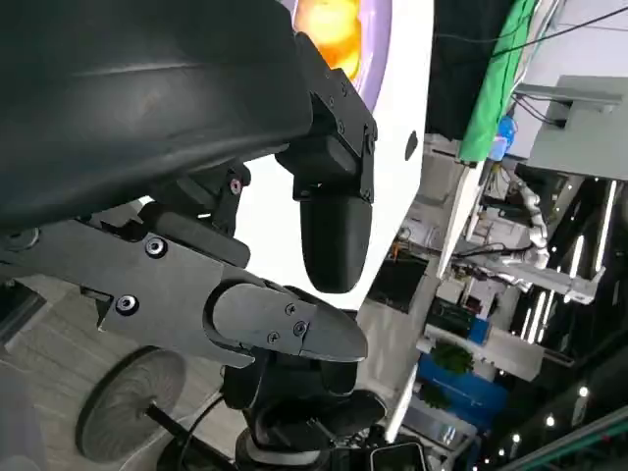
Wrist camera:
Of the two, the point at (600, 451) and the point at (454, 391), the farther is the point at (454, 391).
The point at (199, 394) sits 1.56 m from the camera.
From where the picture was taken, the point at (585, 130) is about 1.38 m away.
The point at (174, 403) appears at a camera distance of 1.42 m.
